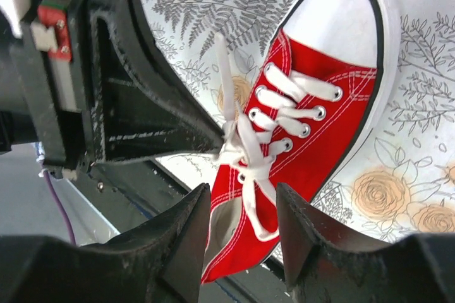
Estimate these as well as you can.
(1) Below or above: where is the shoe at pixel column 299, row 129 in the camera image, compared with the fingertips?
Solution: Above.
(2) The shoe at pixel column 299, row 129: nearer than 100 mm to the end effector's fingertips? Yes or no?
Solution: Yes.
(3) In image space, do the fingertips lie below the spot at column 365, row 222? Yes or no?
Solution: No.
